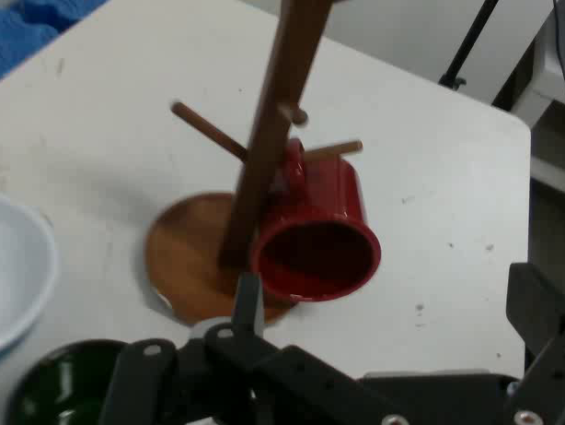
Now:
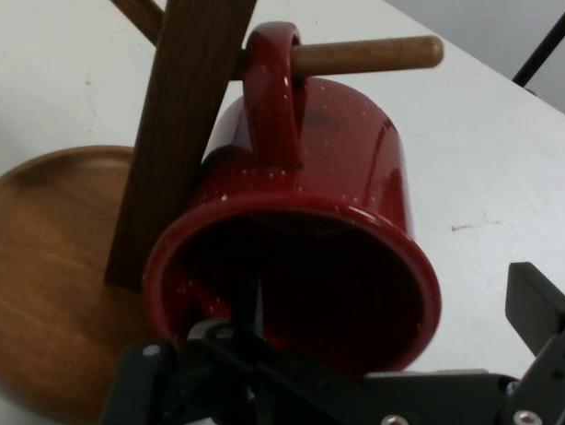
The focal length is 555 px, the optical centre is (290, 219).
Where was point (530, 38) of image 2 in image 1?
[461, 31]
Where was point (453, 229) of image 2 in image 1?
[402, 203]
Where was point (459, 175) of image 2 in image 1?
[404, 167]
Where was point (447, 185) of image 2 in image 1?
[396, 175]
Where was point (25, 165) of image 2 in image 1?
[162, 212]
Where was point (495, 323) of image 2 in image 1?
[432, 257]
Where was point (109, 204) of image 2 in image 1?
[207, 225]
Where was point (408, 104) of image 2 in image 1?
[364, 122]
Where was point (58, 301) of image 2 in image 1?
[198, 277]
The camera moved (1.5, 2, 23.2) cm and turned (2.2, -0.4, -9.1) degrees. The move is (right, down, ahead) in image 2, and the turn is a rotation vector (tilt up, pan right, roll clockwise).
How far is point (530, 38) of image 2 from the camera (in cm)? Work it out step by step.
Match in image 1: (461, 31)
Lens distortion: small
Without the rotation = (461, 31) rotated by (-2.2, 0.4, 9.1) degrees = (489, 83)
Disparity in y = 83 - 38 = 45 px
Pixels from centre = 83 - 219 = -136 px
Depth = (focal length * move down - pixels from centre * move ahead) / disparity = (555 * 2 - (-136) * 23.2) / 45 = (1110 - (-3155.2)) / 45 = 4265.2 / 45 = 94.8 cm
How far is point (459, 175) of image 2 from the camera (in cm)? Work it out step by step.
Match in image 1: (404, 167)
Lens distortion: small
Without the rotation = (404, 167) rotated by (-2.2, 0.4, 9.1) degrees = (413, 207)
Disparity in x = 413 - 459 = -46 px
Pixels from centre = 413 - 290 = 123 px
Depth = (focal length * move right - pixels from centre * move ahead) / disparity = (555 * 1.5 - 123 * 23.2) / (-46) = (832.5 - 2853.6) / (-46) = -2021.1 / (-46) = 43.9 cm
